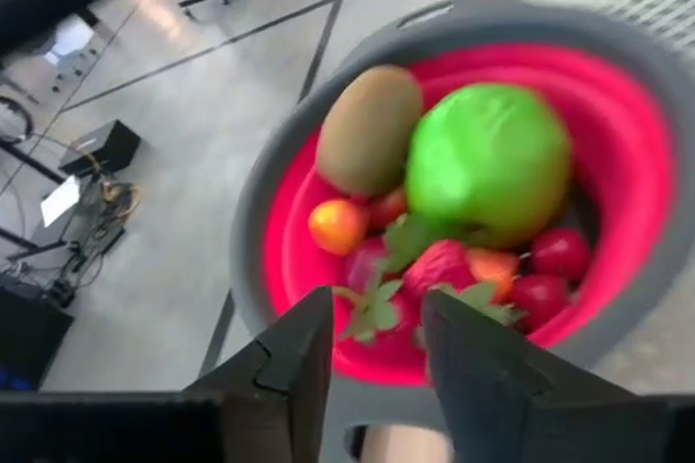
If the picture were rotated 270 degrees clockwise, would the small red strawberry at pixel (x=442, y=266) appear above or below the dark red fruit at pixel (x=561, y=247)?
below
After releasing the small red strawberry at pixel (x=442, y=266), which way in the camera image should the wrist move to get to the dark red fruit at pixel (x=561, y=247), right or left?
right
